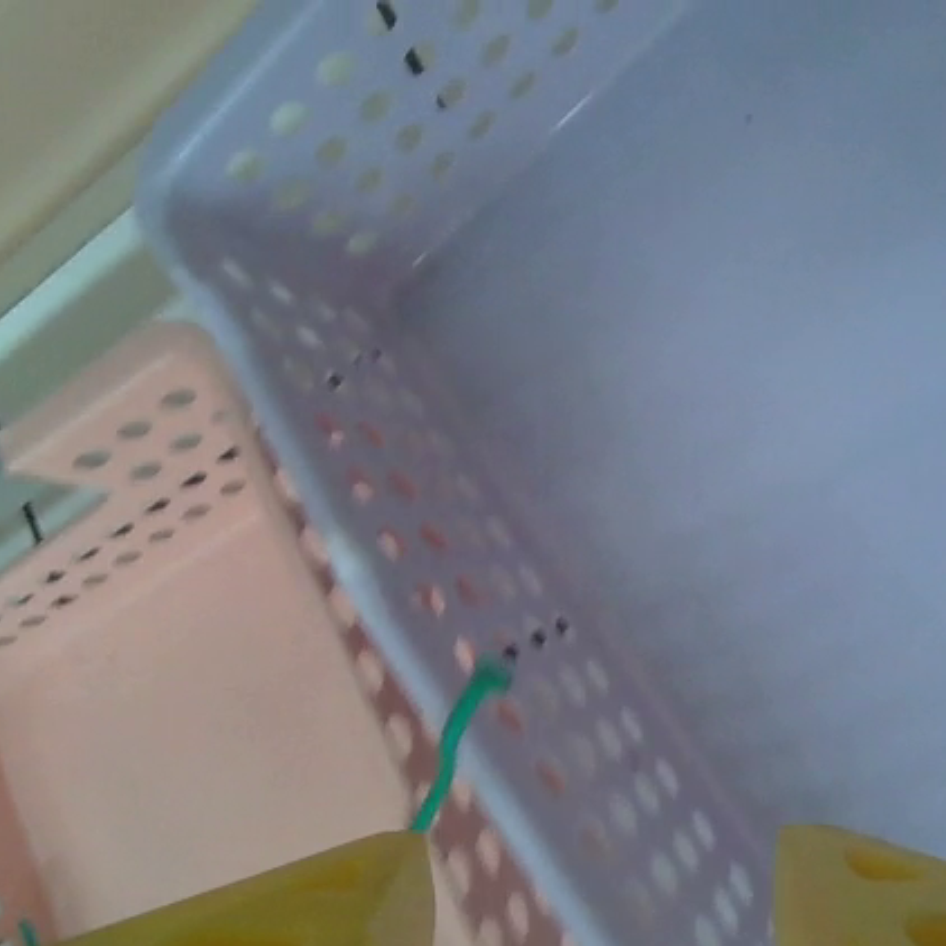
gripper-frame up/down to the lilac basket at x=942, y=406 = 0.8 cm up
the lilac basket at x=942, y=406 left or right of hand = right
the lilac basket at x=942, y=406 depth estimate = 21.1 cm
